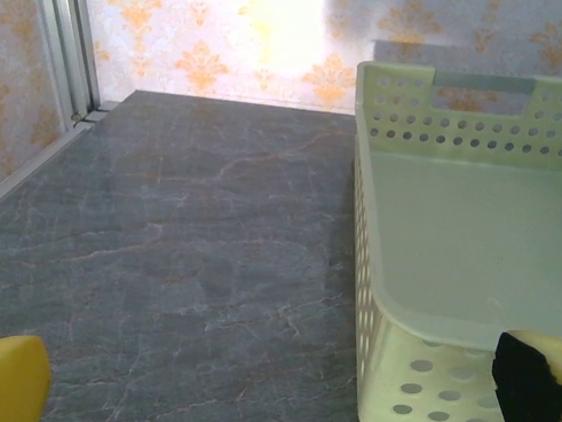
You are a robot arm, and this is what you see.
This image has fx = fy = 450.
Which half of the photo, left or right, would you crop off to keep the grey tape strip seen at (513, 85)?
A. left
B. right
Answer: A.
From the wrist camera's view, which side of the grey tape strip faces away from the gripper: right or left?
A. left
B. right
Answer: B.
